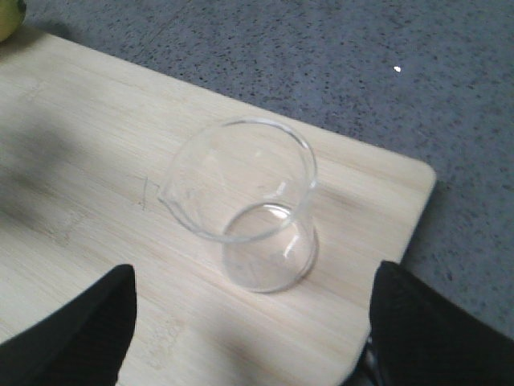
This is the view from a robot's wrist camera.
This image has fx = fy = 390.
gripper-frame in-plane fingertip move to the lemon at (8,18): 6.6in left and 3.2in up
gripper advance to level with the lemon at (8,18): 7.6in
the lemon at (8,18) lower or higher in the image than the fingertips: higher
